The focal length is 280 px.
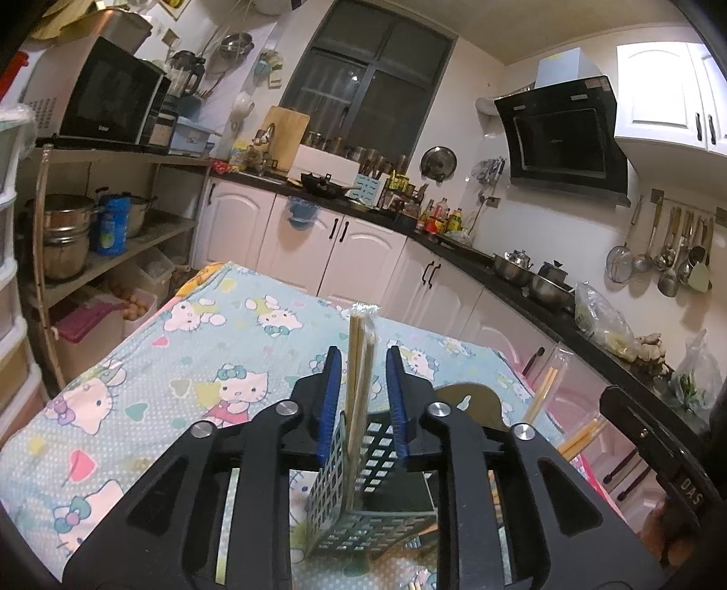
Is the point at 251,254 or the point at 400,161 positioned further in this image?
the point at 400,161

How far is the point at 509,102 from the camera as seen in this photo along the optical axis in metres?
1.201

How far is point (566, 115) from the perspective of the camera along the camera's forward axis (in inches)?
34.63

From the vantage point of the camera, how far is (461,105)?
6.264 feet

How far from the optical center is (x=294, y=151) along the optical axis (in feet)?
5.989

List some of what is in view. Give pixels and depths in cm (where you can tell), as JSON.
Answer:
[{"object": "black counter", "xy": [523, 282], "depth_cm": 84.6}, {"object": "perforated metal utensil holder", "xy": [368, 490]}, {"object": "Hello Kitty tablecloth", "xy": [191, 363], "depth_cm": 29.6}]

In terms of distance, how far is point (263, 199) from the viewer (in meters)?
1.437

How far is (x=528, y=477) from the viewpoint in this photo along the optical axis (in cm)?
4.7

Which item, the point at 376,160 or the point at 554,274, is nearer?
the point at 554,274

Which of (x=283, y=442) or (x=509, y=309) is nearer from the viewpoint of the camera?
(x=283, y=442)

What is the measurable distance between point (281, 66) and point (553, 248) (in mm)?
2203

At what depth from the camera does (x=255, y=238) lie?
4.948ft

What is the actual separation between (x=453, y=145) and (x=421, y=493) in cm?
239.6

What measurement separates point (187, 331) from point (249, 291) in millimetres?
195

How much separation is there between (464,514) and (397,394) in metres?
0.050

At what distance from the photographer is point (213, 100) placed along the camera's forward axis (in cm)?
132.0

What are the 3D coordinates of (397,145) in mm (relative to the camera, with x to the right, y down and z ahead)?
(279, -1160, 2030)

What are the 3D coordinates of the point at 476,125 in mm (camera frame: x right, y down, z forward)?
(981, -1417, 1972)
